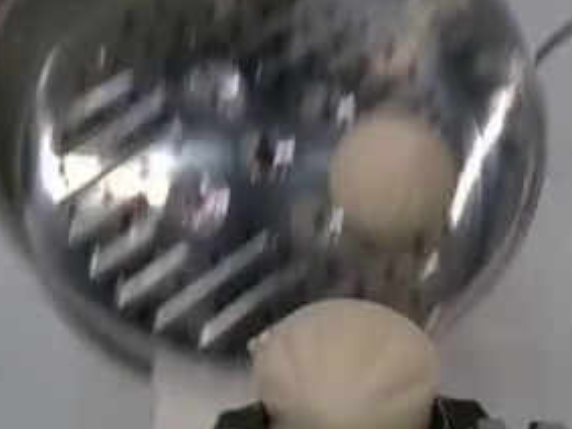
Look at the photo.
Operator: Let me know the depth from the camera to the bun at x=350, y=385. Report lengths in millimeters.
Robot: 217
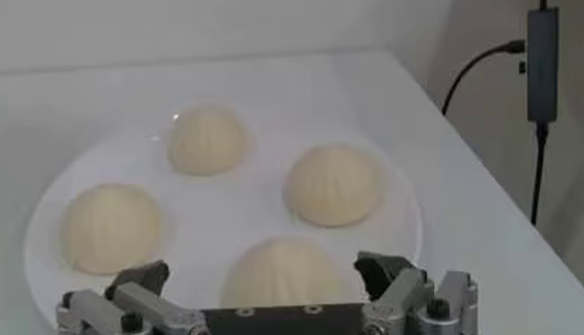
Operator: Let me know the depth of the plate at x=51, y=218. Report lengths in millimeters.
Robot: 373
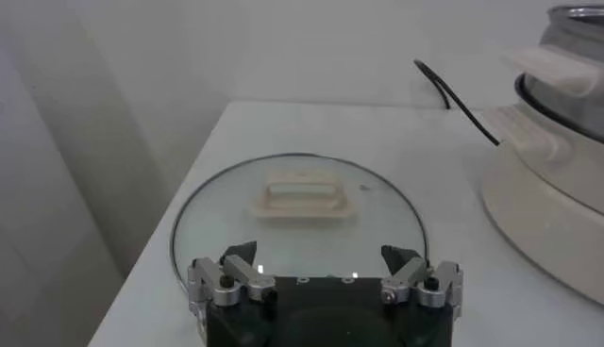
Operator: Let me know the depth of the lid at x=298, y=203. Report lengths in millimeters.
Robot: 328
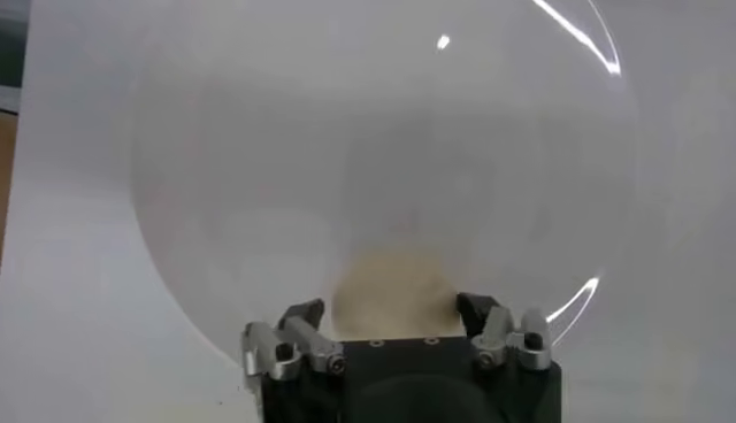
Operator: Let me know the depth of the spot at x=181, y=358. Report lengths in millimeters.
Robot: 241
